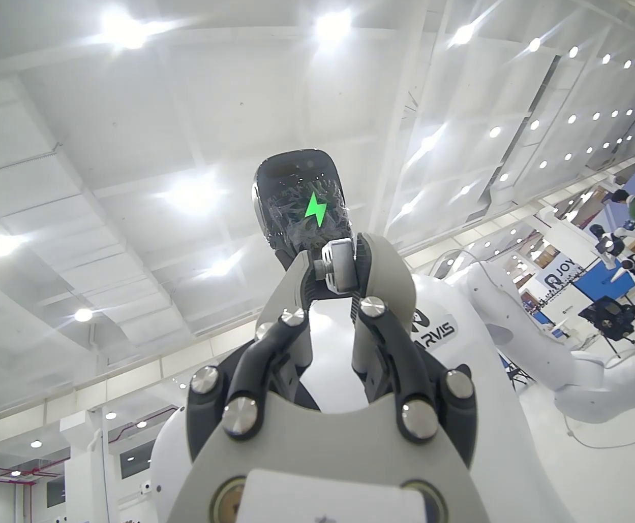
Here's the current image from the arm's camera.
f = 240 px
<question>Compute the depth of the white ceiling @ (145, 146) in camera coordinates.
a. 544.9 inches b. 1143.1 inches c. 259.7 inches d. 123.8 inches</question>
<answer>d.</answer>
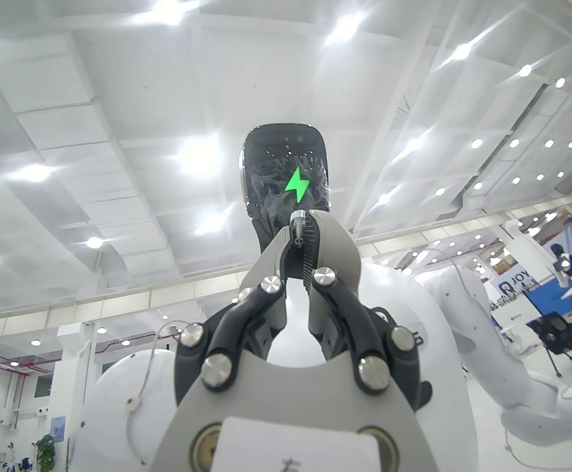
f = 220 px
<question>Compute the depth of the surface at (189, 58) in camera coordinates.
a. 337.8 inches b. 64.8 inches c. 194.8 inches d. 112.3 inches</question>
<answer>d.</answer>
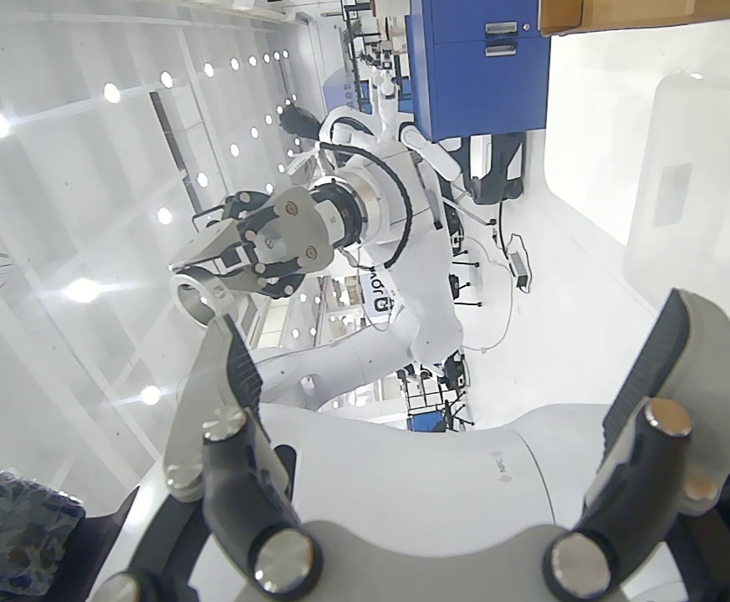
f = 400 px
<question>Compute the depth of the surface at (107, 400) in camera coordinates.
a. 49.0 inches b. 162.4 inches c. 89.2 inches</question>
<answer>b.</answer>
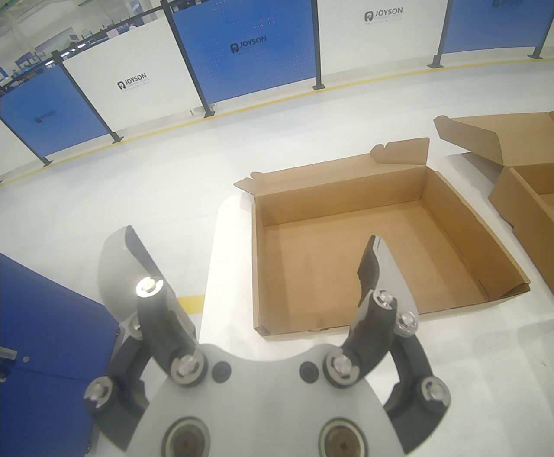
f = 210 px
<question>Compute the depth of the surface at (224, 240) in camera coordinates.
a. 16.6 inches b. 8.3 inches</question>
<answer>a.</answer>
